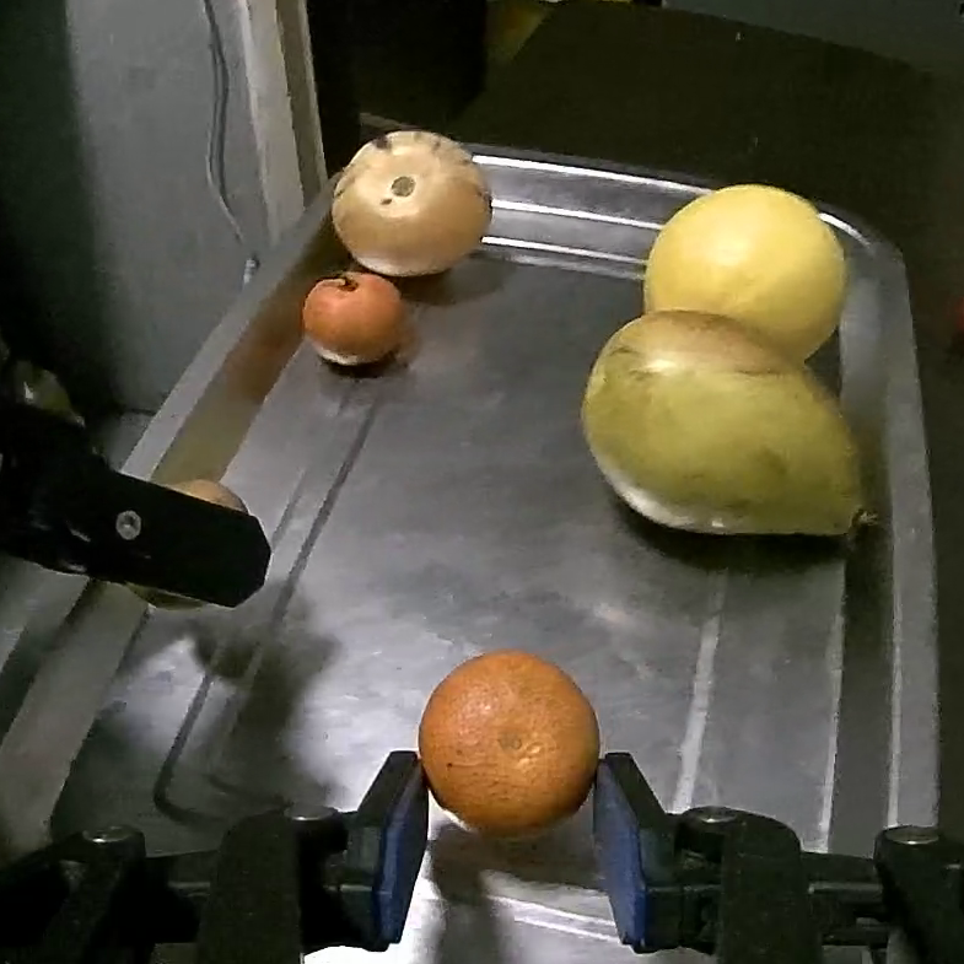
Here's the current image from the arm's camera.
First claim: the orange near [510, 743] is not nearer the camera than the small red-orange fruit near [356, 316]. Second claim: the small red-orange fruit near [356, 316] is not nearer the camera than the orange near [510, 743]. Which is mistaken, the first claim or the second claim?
the first claim

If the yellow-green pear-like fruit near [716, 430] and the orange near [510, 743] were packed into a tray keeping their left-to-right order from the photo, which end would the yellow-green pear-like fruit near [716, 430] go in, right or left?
right

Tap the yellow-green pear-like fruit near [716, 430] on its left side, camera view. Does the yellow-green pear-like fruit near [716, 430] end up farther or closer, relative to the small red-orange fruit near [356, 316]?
farther

